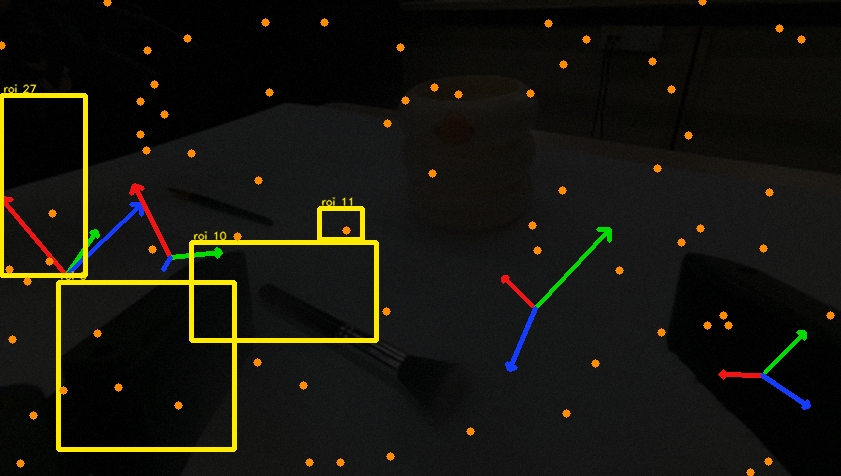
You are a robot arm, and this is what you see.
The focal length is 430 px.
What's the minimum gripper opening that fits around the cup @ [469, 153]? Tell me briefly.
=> Best guess: 9.6 centimeters.
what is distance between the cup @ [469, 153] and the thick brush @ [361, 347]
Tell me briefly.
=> The distance is about 14.7 centimeters.
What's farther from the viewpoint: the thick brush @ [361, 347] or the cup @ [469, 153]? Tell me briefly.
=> The cup, it's more distant.
